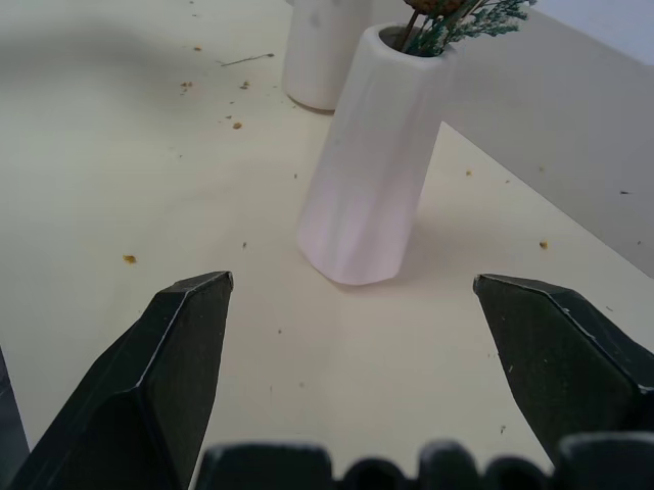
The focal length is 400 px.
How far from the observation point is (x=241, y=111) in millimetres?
381

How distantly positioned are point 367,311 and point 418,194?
0.084 m

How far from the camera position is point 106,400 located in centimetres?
5.7

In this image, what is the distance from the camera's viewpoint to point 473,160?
393mm

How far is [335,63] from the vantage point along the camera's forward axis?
0.349m

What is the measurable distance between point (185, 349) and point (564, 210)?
1.282 feet

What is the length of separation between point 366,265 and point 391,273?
0.022 meters

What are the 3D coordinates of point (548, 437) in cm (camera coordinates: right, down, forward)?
(4.2, 3.6, 7.5)

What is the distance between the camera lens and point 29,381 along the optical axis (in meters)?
0.203

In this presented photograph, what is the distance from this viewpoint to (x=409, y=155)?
0.199m

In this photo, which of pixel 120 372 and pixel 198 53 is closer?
pixel 120 372

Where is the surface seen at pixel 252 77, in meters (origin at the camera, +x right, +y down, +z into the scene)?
(-0.073, -0.176, 0.423)

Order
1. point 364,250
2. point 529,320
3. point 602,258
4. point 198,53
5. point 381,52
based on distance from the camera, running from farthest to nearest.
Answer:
point 198,53, point 602,258, point 364,250, point 381,52, point 529,320

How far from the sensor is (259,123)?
14.75 inches

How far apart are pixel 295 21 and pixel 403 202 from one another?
0.213 meters

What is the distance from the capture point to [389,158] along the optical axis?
19.8cm

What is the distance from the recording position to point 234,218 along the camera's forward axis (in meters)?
0.293

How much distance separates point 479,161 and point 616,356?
363mm

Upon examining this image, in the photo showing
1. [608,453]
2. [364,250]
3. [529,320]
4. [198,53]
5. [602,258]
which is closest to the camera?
[608,453]

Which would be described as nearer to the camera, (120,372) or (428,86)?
(120,372)

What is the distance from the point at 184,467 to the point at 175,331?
23 mm

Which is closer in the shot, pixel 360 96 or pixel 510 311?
pixel 510 311

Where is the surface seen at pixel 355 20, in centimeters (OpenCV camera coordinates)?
(2.7, -18.4, 33.0)
